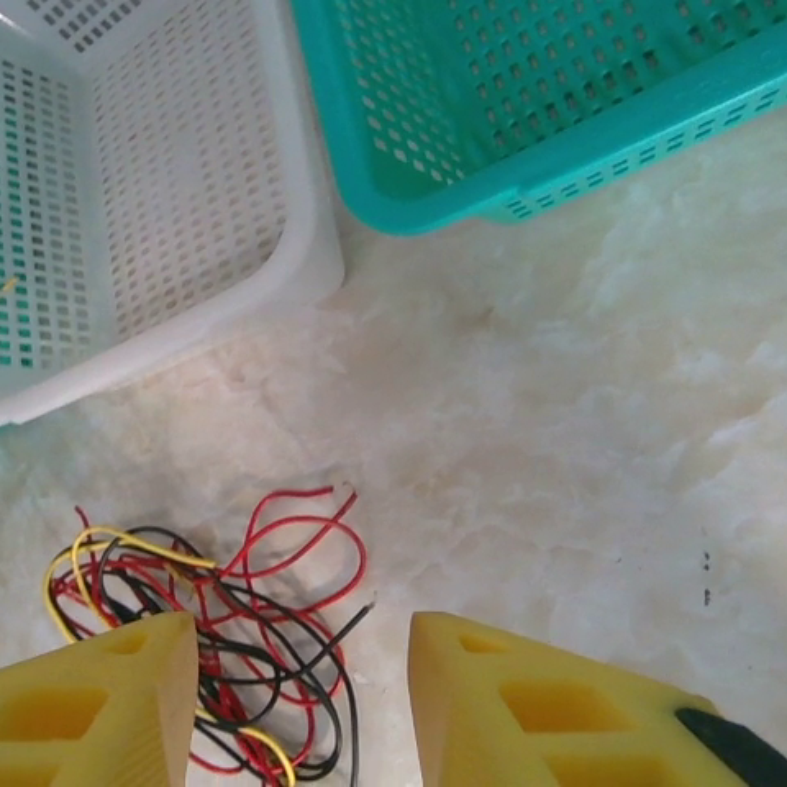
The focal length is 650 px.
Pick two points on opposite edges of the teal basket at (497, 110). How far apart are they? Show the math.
Actual size ≈ 17.6 cm
Opposite edges: (322, 117), (753, 117)
Apparent size = 753 − 322 = 431 px
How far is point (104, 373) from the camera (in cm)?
30.9
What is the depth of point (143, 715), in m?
0.07
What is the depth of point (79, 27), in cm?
48.8
